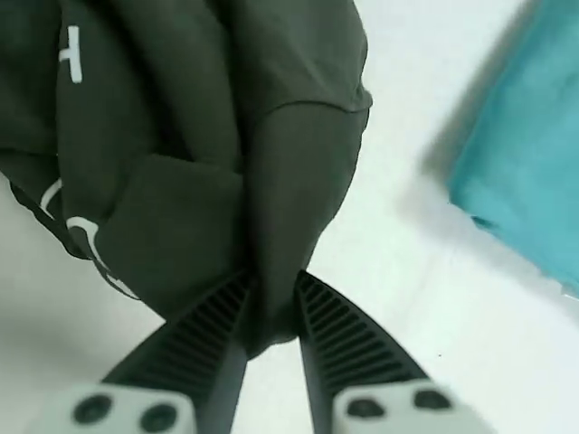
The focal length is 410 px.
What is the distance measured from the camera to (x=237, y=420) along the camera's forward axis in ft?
0.77

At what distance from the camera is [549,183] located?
0.604 feet

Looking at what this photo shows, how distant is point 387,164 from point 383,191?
0.046ft

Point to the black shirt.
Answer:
(182, 136)

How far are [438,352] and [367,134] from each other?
12.8 centimetres

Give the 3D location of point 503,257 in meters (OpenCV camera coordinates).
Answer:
(0.110, 0.021, 0.220)

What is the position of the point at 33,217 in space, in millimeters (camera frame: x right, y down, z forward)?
(-133, 0, 205)

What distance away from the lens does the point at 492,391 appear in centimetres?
23.7

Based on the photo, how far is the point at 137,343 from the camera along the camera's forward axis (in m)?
0.22

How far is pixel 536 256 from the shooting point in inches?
7.58

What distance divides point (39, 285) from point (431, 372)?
21.8cm

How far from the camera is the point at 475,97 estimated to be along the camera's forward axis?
201 mm

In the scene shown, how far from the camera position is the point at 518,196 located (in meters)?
0.18

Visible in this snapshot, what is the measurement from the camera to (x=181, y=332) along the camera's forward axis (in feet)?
0.32

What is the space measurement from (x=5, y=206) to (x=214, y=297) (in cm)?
15.5

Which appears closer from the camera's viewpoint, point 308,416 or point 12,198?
point 12,198
